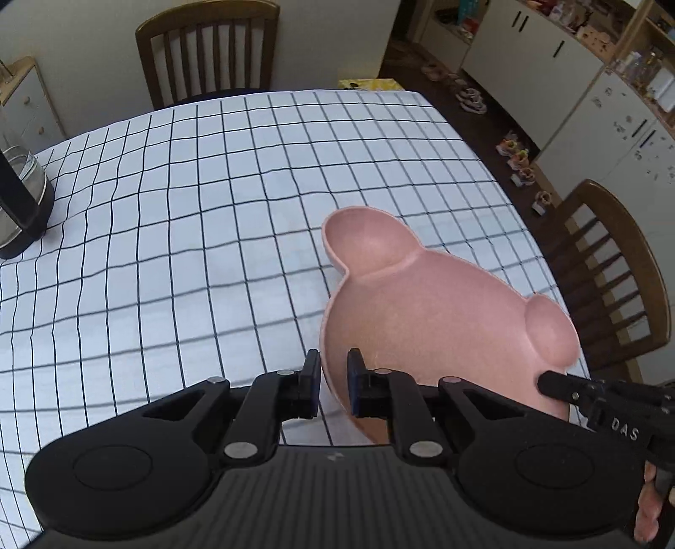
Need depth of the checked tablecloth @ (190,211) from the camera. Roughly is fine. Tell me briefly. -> About 0.32 meters.
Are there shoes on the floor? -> Yes, there are.
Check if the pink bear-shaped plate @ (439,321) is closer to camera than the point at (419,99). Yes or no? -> yes
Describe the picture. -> A black gripper is over a table with a white and black grid cloth and a pink dish with two rounded ears, with wooden chairs and white cabinets nearby.
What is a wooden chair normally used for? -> It is normally used for sitting on.
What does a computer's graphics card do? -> It processes and produces the images shown on the screen.
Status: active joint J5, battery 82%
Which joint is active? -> The active joint is J5.
